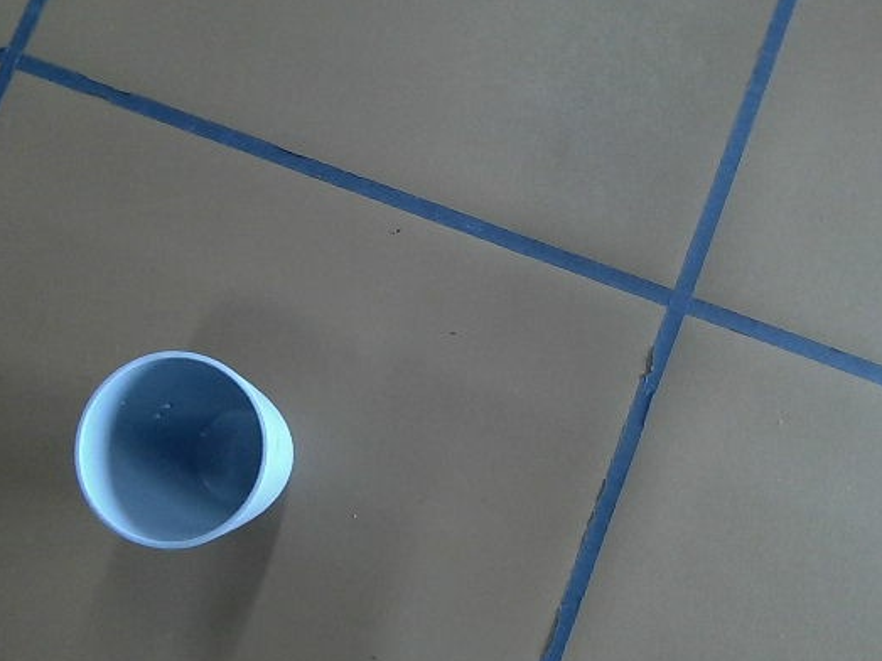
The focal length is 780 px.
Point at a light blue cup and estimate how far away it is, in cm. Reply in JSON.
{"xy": [181, 447], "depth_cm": 40.7}
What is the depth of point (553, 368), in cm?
42.1
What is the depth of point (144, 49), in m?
0.441
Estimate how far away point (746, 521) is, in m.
0.413
